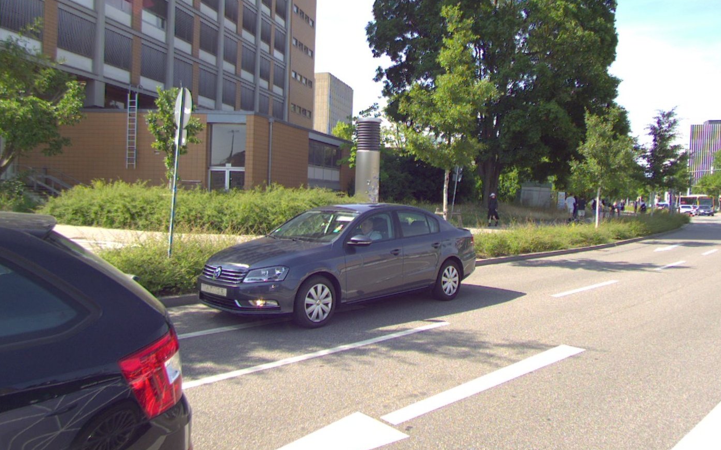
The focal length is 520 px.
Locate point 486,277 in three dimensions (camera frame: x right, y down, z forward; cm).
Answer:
(250, 100, 1054)

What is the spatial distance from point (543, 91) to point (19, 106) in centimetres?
2697

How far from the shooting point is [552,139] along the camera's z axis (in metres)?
34.7

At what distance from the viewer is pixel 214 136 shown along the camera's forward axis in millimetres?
25666

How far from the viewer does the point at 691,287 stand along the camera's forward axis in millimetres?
9903

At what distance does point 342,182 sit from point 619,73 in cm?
1840

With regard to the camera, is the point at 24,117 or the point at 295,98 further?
the point at 295,98

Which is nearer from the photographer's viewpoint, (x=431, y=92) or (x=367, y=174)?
(x=431, y=92)

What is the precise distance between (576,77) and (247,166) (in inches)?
946

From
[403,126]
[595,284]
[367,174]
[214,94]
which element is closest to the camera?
[595,284]

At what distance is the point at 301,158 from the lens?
29.5 metres

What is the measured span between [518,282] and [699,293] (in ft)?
9.61

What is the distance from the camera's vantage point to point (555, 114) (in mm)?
28286

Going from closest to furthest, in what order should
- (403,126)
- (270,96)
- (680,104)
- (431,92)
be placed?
(431,92)
(403,126)
(680,104)
(270,96)

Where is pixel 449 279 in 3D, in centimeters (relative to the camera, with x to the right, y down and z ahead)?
(136, 80, 807)

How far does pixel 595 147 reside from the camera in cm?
2117

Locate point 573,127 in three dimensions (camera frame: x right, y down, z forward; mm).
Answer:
(12067, -5373, 30021)

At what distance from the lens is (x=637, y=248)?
61.5 feet

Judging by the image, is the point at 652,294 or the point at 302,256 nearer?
the point at 302,256

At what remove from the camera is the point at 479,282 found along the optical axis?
390 inches

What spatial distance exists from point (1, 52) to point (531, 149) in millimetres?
29159

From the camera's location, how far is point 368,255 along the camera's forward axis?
22.1 feet

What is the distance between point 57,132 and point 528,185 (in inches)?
1528
